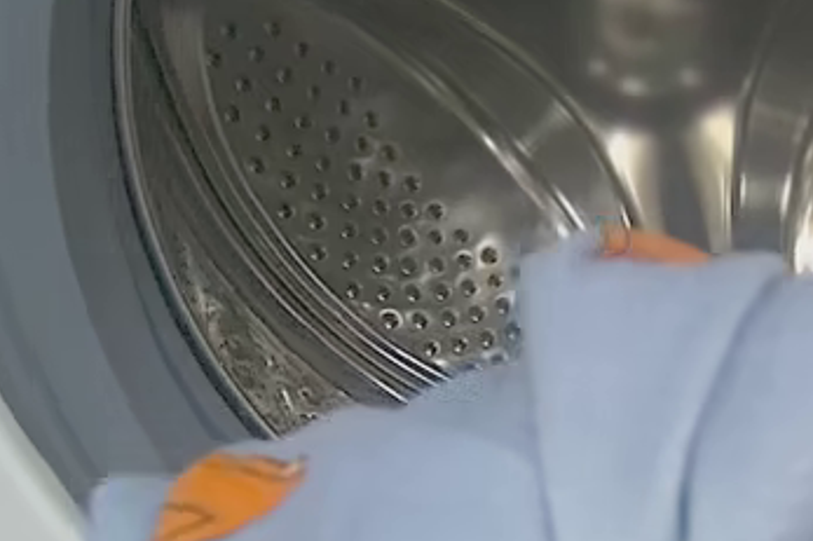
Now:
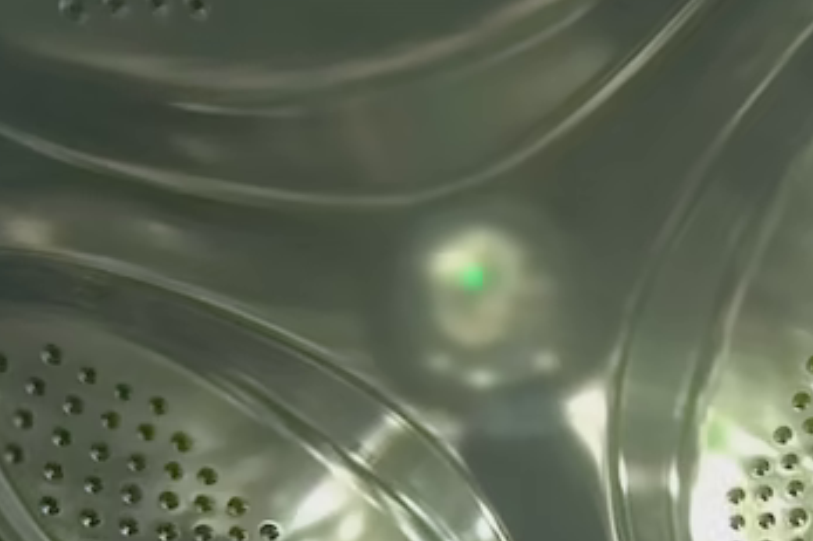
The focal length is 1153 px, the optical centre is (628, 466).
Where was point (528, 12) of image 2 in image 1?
out of view
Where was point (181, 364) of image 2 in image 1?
[384, 44]
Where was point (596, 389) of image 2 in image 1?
[729, 108]
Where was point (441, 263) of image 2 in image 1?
out of view
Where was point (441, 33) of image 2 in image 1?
out of view
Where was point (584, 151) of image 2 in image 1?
out of view
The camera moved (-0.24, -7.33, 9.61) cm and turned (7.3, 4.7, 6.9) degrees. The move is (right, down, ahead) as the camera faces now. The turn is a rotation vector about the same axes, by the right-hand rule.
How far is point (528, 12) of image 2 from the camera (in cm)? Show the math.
In image 1: out of view, so can't triangulate
Depth by eye ≈ 40.4 cm
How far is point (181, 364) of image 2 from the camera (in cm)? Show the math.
In image 1: (384, 44)
Lens distortion: small
Corrected for the turn = (384, 44) rotated by (-7.3, -4.7, -6.9) degrees = (254, 233)
Shift in y = 233 - 364 = -131 px
Pixels from centre = 233 - 466 = -233 px
Depth = (focal length · move down - pixels from centre · move ahead) / shift = (1153 · (-7.33) - (-233) · 9.61) / (-131) = (-8451.49 - (-2239.13)) / (-131) = -6212.36 / (-131) = 47.4 cm
